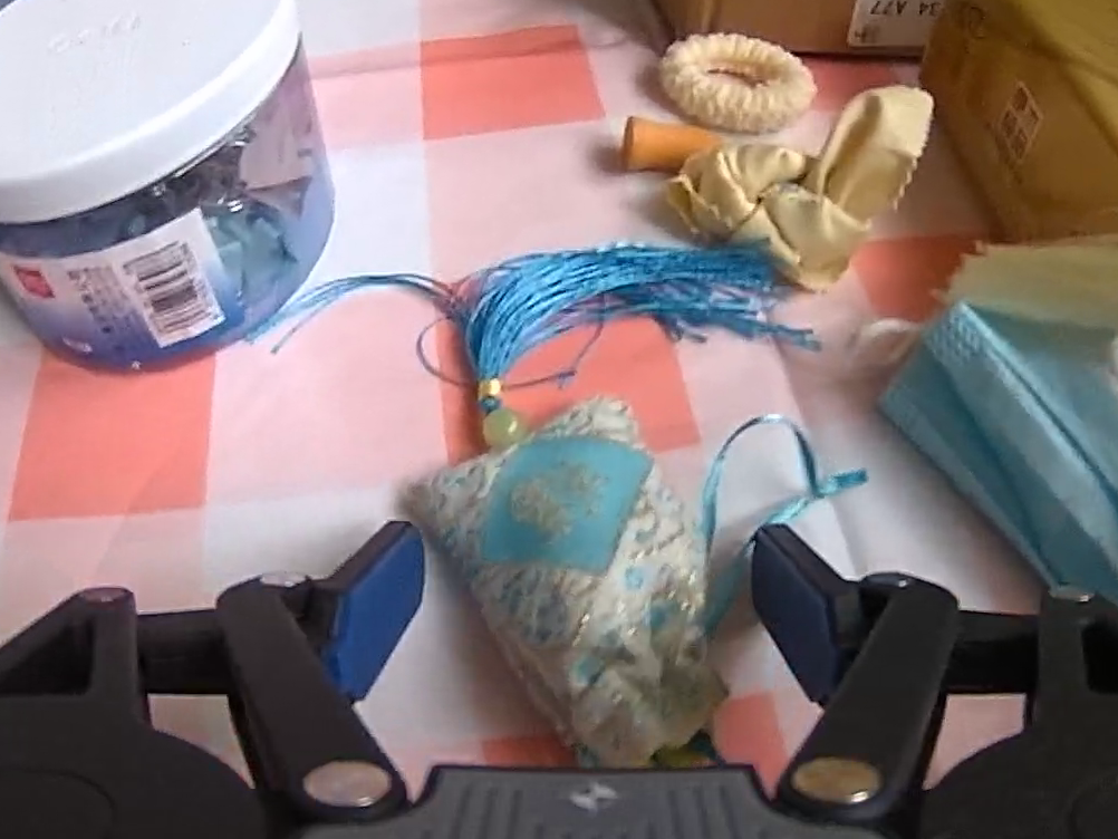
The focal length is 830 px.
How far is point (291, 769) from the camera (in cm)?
6.0
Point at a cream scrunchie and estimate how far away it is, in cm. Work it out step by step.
Location: (734, 84)
Edges: (661, 64), (811, 102)
Apparent size = √((811 − 661)² + (102 − 64)²) = 155 px
Physical size ≈ 4.8 cm
Depth = focal length × physical size / apparent size = 830 × 4.8 / 155 = 25.7 cm
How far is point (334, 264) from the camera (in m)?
0.214
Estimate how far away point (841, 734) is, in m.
0.068
